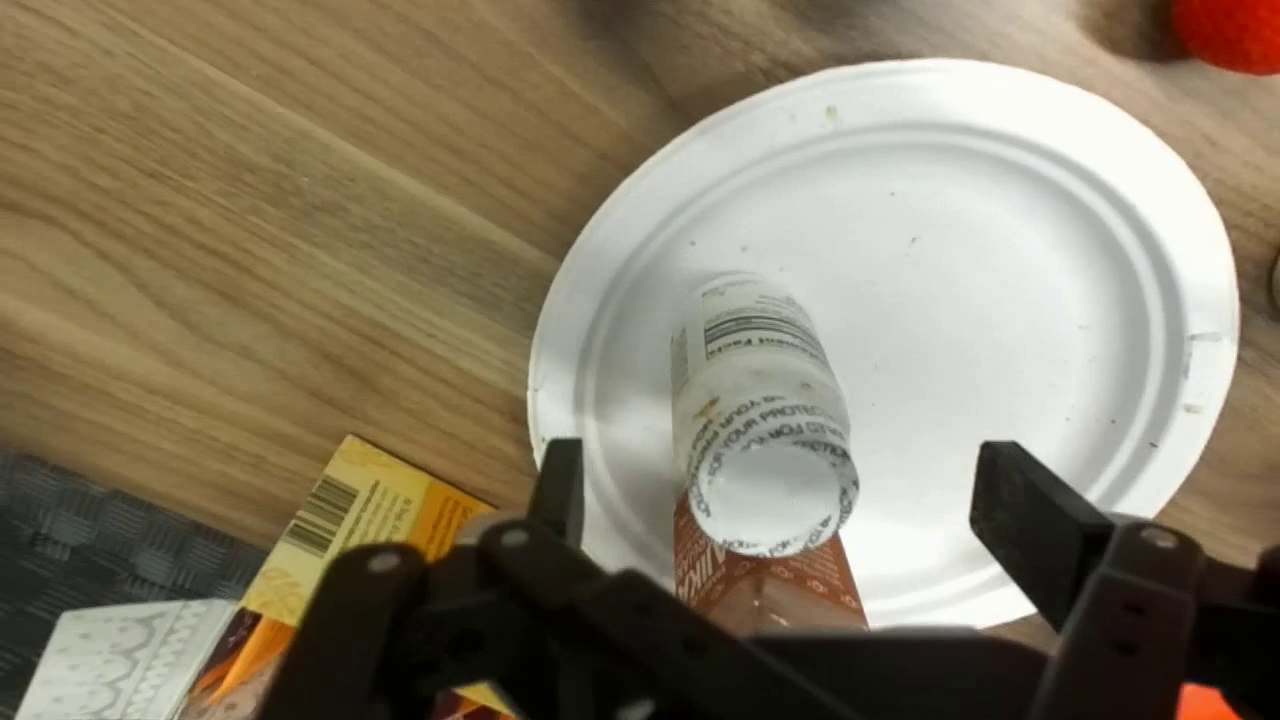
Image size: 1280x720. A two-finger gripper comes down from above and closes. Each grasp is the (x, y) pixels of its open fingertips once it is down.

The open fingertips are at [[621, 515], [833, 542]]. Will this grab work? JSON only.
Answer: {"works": false, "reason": "slips"}

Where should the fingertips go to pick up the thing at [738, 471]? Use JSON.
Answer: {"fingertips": [[639, 442], [881, 396]]}

